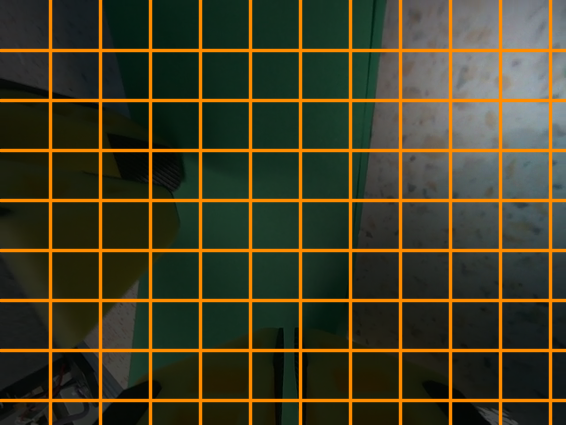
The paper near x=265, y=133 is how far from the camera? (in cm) 8.8 cm from the camera.
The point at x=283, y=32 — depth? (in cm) Looks like 7.4 cm.
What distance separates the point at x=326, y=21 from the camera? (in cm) Around 6.7 cm.
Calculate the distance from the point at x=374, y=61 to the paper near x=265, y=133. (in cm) Looks like 3.3 cm.
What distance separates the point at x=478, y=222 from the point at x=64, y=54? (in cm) ~17.6 cm
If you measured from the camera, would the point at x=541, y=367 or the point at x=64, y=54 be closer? Pretty sure it's the point at x=541, y=367.
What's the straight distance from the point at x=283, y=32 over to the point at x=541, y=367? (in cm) I'd say 8.3 cm.
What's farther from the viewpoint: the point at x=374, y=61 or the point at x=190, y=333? The point at x=190, y=333.
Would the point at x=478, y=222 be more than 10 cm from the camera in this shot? no
